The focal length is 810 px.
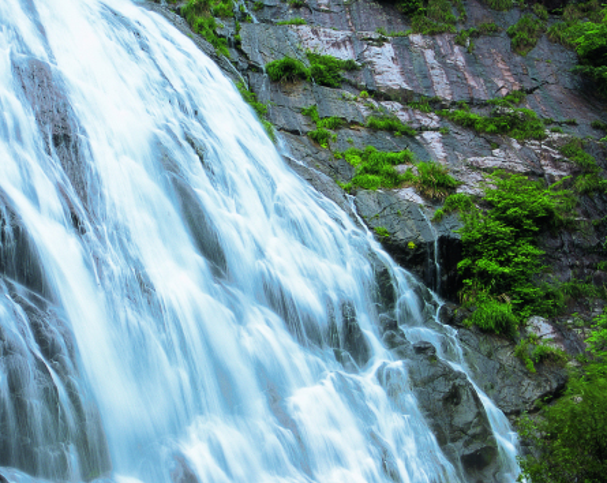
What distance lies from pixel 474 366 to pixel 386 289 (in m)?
2.47

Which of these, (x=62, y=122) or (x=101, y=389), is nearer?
(x=101, y=389)

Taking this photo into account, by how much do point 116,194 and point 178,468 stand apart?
19.1 feet

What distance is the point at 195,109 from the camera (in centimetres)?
1953

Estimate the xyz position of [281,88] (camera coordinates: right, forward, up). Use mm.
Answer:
(-705, 23965, 4567)

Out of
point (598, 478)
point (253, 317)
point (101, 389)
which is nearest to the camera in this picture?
point (598, 478)

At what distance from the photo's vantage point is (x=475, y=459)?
15.9 m

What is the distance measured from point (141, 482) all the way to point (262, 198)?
8063mm

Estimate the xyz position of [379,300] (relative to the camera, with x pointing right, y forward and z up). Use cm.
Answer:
(164, 1841, -132)

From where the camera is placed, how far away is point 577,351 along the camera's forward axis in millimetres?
19806

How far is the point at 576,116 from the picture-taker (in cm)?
2618

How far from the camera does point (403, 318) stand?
727 inches

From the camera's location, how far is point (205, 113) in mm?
19689

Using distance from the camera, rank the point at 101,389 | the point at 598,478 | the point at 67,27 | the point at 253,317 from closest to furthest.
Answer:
the point at 598,478 < the point at 101,389 < the point at 253,317 < the point at 67,27

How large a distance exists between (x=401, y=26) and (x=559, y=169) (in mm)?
7378

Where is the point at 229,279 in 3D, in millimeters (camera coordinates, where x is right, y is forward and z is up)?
(-1536, 16377, -760)

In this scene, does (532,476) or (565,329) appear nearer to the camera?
(532,476)

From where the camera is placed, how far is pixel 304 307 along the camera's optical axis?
666 inches

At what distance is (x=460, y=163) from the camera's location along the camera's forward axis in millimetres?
23424

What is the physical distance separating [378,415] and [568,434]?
23.7 feet

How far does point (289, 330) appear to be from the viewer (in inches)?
644

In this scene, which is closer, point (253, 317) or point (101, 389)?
point (101, 389)

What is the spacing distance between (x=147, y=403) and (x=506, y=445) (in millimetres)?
7307
